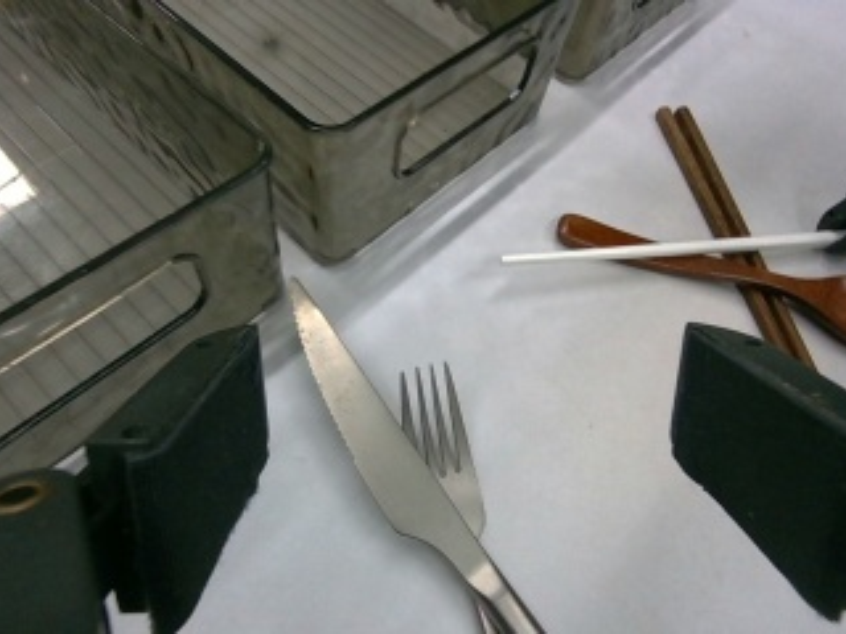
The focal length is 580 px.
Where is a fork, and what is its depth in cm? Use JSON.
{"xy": [442, 442], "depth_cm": 20.8}
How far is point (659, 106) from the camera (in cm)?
31.9
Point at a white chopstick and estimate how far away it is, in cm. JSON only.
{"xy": [794, 241], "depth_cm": 26.8}
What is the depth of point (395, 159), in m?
0.213
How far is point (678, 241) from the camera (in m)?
0.258
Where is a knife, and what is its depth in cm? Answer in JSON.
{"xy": [411, 497], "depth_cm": 18.7}
